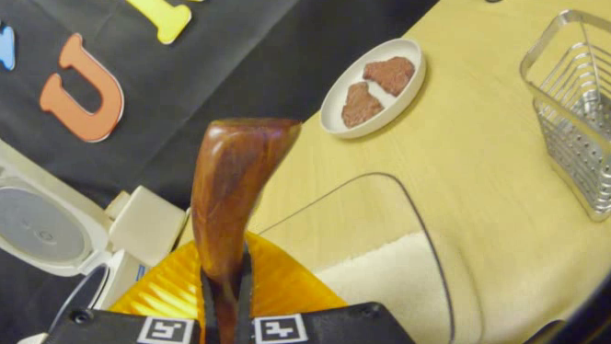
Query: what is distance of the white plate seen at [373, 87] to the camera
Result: The depth is 47.5cm.
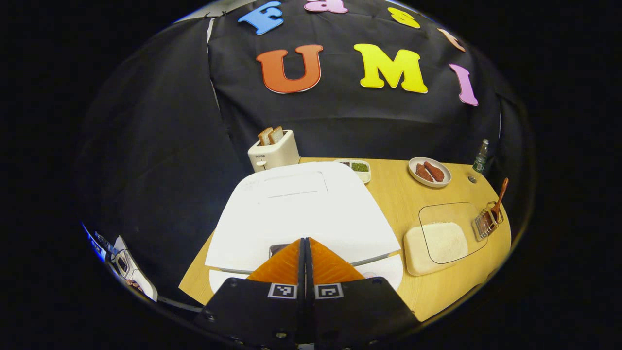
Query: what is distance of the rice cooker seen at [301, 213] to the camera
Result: The depth is 20.1cm.
